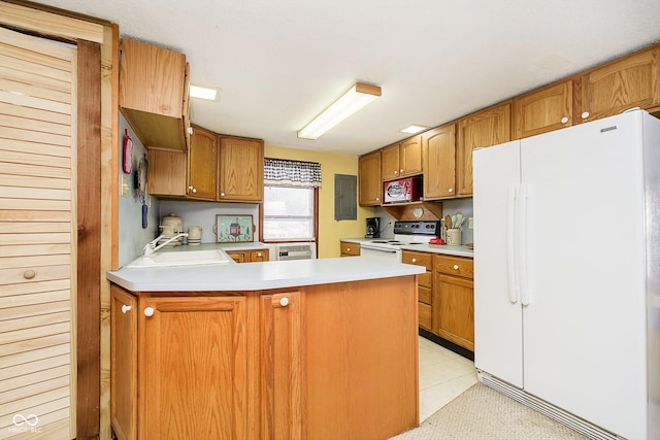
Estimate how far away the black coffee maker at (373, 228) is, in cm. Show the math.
Endpoints: (373, 217), (373, 238)
Real size ≈ 33.1 cm
Size in the image = 238 − 217 = 21 px
Focal length ≈ 290 px
Depth = focal length × real size ÷ size in the image = 290 × 33.1 ÷ 21 = 457.1 cm
